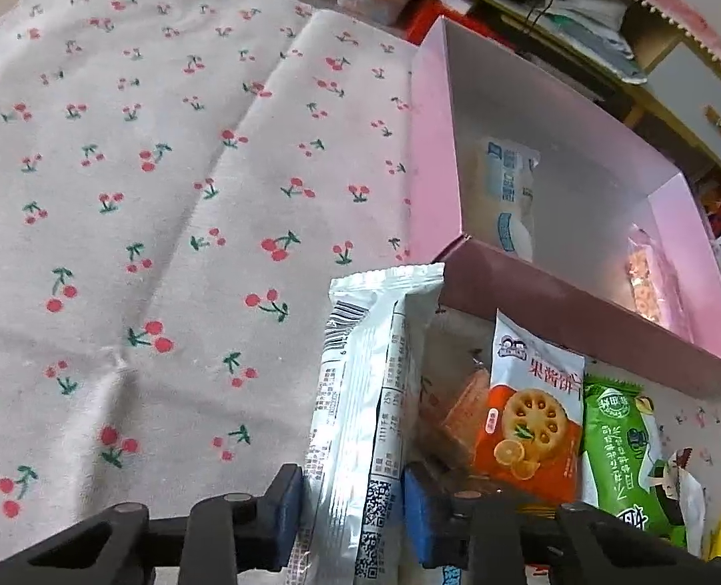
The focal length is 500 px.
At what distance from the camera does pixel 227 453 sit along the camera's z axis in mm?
158

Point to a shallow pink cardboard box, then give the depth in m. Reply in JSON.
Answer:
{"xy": [587, 306], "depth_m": 0.212}

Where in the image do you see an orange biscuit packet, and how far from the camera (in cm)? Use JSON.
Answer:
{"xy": [531, 432], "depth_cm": 17.1}

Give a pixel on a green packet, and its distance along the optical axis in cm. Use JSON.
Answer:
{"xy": [621, 447], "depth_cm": 17.1}

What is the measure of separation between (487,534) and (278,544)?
42mm

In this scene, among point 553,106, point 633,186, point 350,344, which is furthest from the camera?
point 633,186

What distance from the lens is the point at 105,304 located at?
16.7 cm

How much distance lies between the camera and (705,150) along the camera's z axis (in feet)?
3.32

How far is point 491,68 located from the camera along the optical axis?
1.027ft

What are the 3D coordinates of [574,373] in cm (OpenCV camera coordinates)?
(9.2, 3.3, 19.7)

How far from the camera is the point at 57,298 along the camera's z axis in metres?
0.16

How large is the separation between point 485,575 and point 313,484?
0.07 meters

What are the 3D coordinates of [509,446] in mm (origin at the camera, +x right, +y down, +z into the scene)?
(53, 54, 165)

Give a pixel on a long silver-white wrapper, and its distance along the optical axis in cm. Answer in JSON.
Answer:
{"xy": [369, 427], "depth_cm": 13.0}

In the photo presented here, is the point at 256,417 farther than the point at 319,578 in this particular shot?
Yes

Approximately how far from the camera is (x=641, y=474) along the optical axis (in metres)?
0.16

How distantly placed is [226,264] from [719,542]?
29.5 centimetres

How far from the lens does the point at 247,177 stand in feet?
0.72

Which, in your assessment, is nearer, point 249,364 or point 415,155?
point 249,364

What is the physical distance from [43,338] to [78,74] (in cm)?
15.7

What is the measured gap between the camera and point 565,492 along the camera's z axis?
16.6 centimetres
